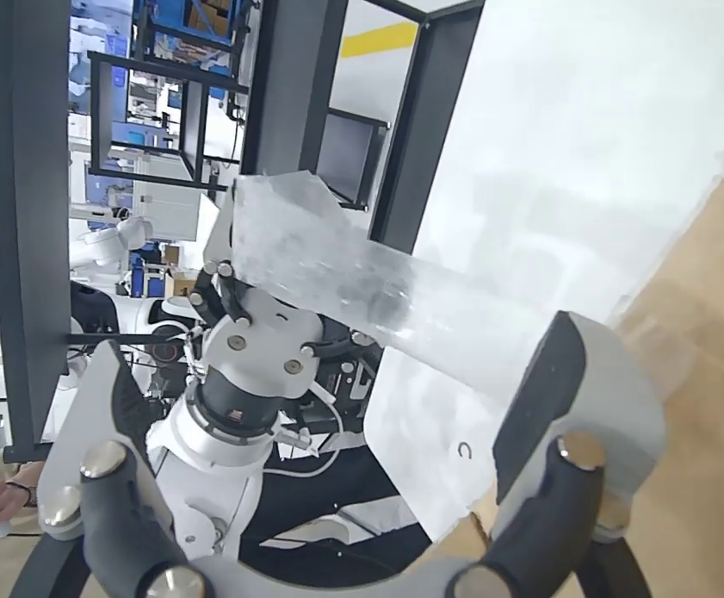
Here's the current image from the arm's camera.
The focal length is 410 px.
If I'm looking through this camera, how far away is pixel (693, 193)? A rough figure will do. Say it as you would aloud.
two hundred fifty-one millimetres
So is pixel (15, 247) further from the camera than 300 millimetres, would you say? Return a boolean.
true
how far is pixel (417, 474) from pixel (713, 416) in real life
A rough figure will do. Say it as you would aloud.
four hundred twelve millimetres
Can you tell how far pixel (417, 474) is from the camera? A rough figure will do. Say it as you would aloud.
four hundred eighty-five millimetres
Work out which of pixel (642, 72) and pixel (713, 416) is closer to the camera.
pixel (713, 416)
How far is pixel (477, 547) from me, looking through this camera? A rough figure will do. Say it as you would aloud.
one hundred eighty-two millimetres
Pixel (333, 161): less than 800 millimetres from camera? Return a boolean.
false
